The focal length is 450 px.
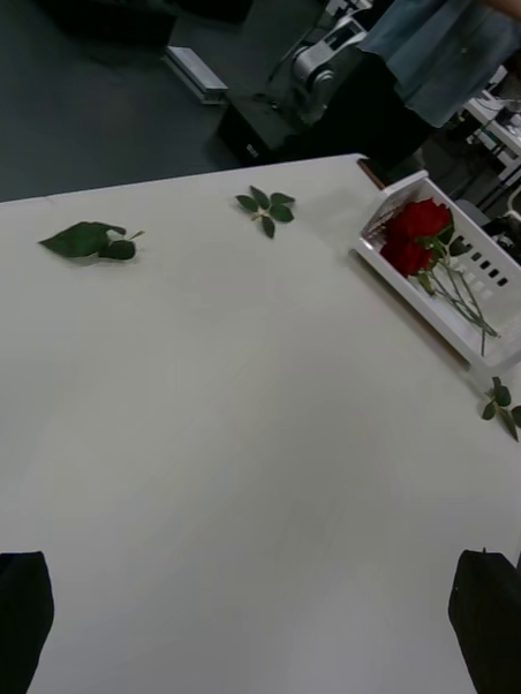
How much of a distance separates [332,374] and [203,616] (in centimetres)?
34.4

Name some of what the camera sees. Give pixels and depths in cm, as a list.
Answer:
- red flowers (410, 232): 81.2 cm

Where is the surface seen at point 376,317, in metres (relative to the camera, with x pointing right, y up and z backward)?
(0.193, 0.049, -0.758)

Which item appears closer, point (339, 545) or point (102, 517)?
point (102, 517)

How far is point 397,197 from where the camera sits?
842 mm

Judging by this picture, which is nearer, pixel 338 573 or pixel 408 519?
pixel 338 573

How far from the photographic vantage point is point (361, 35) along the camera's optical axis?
195.6 centimetres

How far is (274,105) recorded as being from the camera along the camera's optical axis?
258.1cm

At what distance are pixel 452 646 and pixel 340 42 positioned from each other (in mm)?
2271

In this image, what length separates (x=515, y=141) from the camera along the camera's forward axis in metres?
2.463

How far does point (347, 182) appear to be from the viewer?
1.011 meters

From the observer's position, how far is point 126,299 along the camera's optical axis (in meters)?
0.516

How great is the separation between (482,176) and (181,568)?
430.5 centimetres

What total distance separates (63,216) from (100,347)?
0.191 meters

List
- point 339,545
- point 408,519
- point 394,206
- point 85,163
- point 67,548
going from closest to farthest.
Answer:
point 67,548 → point 339,545 → point 408,519 → point 394,206 → point 85,163

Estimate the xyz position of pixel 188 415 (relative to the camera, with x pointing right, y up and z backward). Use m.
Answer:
(-0.075, -0.072, -0.473)

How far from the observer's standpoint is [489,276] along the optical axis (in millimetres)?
952

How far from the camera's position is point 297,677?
1.257 feet
